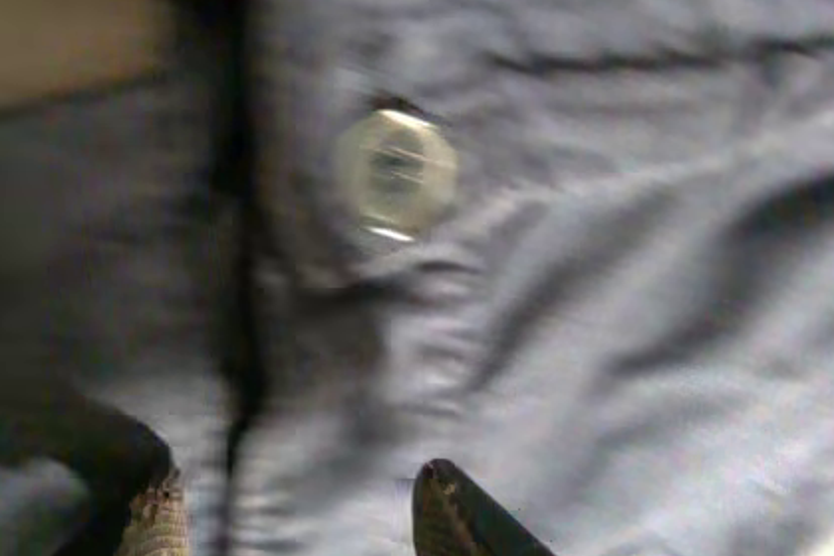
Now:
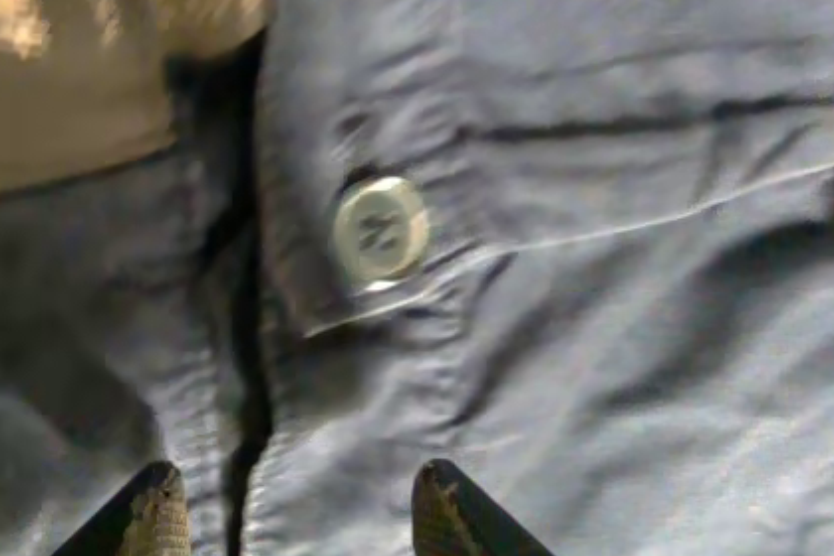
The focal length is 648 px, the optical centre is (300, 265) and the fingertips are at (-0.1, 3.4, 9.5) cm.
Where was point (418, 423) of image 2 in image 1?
[429, 387]
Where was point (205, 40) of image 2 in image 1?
out of view
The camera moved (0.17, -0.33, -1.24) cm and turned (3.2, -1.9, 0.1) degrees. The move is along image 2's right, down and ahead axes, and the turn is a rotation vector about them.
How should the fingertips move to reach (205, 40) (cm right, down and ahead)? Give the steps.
Same point in image 1: out of view, so can't triangulate
Estimated depth ~ 8.8 cm
Right of the camera = (x - centre x) * depth / focal length = (205 - 300) * 8.8 / 648 = -1.3 cm
Down from the camera = (y - centre y) * depth / focal length = (40 - 265) * 8.8 / 648 = -3.1 cm
From the fingertips = (right, down, depth) - fingertips = (-1.3, -3.1, 8.8) - (-0.1, 3.4, 9.5) = (-1.2, -6.5, -0.7) cm
Would the fingertips close on that exact spot? no
